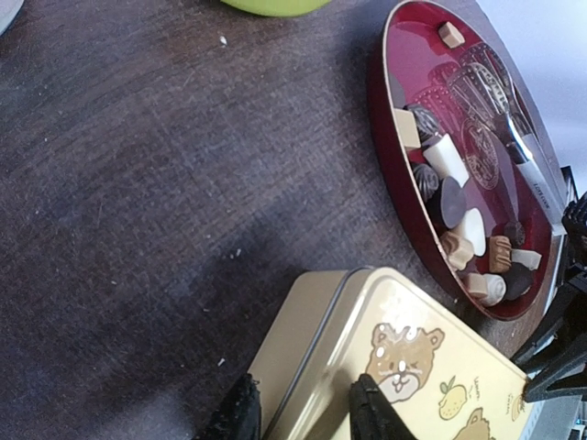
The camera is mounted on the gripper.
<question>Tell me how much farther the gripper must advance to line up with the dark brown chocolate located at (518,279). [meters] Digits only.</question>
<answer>0.125</answer>
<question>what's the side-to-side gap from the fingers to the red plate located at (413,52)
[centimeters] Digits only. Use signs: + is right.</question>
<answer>+9.1</answer>
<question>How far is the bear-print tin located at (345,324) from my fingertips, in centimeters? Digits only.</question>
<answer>2.6</answer>
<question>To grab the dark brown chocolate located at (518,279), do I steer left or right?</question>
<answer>right</answer>
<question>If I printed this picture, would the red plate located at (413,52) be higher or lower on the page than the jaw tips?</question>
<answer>higher</answer>
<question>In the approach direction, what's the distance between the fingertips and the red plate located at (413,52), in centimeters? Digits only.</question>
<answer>20.1</answer>
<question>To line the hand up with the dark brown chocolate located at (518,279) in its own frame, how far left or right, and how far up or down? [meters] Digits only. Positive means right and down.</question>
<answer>(+0.189, +0.045)</answer>
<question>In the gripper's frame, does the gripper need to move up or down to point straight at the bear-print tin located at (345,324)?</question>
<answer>up</answer>
